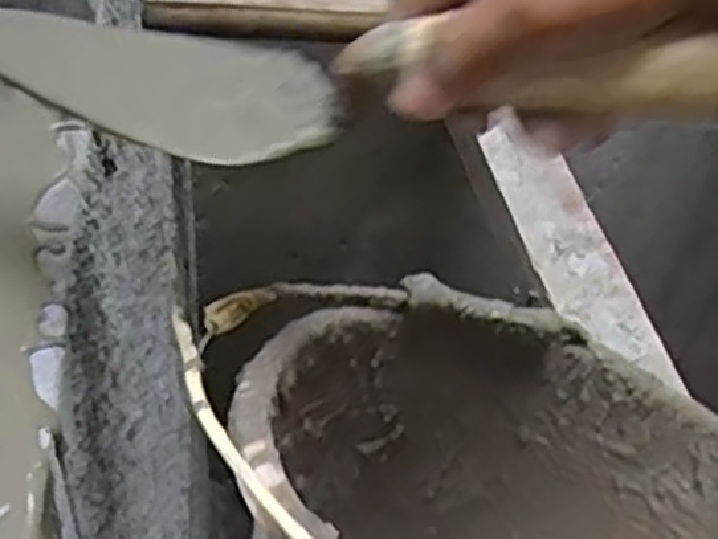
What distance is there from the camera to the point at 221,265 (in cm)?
204.5

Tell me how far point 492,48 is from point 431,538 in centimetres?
34.3

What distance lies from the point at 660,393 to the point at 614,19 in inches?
10.59

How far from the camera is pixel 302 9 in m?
1.027

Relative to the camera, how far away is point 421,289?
0.503 m

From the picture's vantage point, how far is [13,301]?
17.74 inches

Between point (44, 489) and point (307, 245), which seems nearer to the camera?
point (44, 489)

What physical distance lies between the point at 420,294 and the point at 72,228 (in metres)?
0.176

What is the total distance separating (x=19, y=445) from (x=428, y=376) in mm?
218

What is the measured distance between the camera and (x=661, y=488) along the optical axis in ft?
1.734

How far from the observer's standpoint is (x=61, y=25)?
43.2cm

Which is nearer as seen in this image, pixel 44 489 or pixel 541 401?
pixel 44 489

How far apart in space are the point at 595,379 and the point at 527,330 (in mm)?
53

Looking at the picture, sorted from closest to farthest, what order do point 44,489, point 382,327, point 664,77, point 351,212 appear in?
point 664,77, point 44,489, point 382,327, point 351,212

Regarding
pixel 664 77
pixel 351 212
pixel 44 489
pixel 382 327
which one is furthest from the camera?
pixel 351 212

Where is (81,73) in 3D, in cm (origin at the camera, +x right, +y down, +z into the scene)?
(-11.0, -7.8, 39.9)

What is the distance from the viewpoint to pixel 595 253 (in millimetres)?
753

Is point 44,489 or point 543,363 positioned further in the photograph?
point 543,363

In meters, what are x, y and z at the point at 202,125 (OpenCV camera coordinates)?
(-0.059, -0.054, 0.373)

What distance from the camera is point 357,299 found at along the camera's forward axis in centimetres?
50.0

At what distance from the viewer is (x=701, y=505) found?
1.688ft

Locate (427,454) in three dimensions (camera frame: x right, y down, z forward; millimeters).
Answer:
(39, 105, 556)

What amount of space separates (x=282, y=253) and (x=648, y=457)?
1.564 metres
